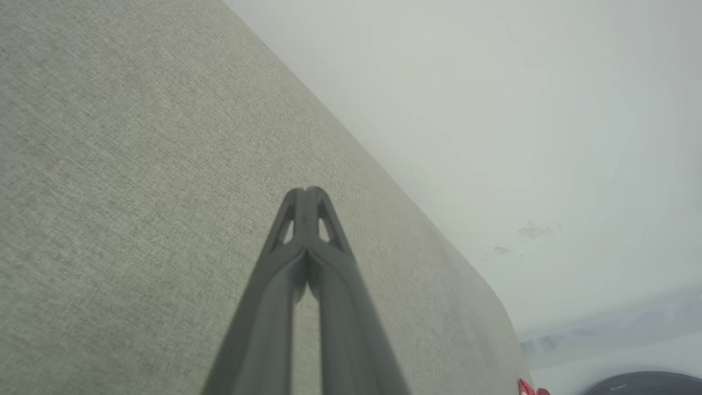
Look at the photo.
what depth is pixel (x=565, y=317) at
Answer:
About 1.131 meters from the camera.
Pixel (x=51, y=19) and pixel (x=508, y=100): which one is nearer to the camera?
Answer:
Pixel (x=51, y=19), I think.
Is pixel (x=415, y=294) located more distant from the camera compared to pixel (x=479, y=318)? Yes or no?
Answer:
no
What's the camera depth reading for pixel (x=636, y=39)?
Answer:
Around 0.580 meters.
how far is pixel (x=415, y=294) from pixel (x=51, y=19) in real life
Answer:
~0.384 meters
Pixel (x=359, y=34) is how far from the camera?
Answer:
Roughly 0.574 meters.
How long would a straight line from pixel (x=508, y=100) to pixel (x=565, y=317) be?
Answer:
Around 0.822 meters.
